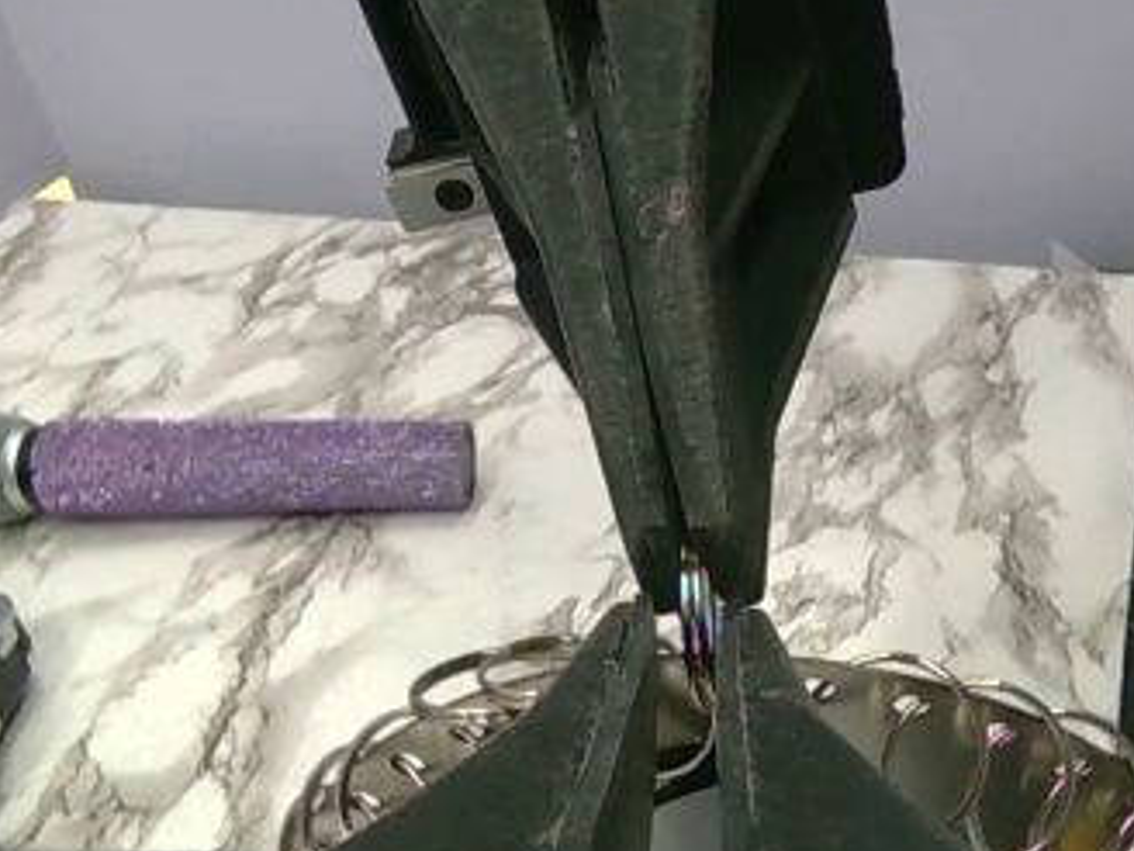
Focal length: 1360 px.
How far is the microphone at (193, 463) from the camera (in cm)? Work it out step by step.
Real span ~ 3.9 cm
Endpoints: (193, 423), (193, 517)
Span in pixels = 517 - 423 = 94 px
Depth = focal length * real span / span in pixels = 1360 * 3.9 / 94 = 56.4 cm
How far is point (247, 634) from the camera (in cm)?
52.1
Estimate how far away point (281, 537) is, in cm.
56.8
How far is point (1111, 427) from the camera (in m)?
0.59
